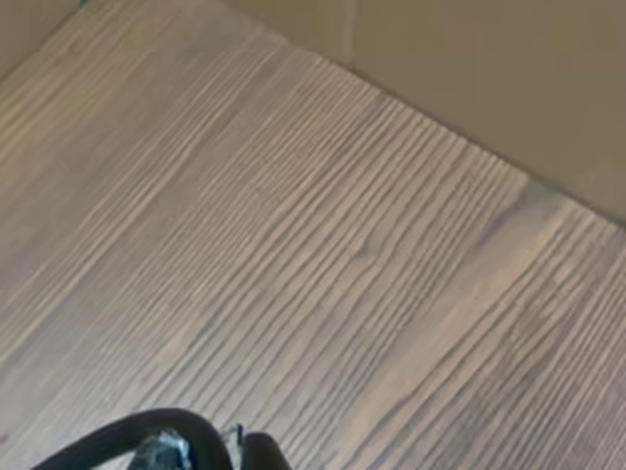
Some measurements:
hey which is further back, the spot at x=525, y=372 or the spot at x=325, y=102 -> the spot at x=325, y=102
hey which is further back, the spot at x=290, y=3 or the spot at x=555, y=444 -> the spot at x=290, y=3
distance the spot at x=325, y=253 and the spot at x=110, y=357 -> Around 16.2 centimeters, point to point.
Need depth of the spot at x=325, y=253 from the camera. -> Estimated at 56.1 centimeters.
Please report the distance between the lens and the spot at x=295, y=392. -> The depth is 52.2 centimeters.
